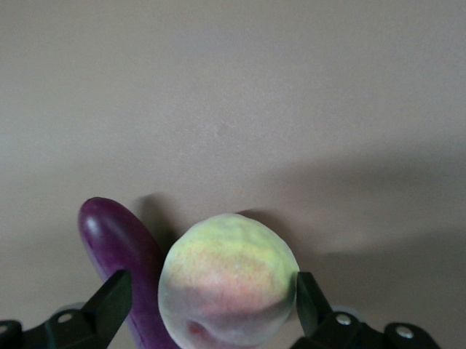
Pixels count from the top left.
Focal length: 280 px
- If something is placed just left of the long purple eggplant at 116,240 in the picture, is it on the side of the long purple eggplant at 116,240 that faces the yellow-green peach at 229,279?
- No
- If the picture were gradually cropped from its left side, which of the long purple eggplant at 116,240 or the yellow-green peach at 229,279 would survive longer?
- The yellow-green peach
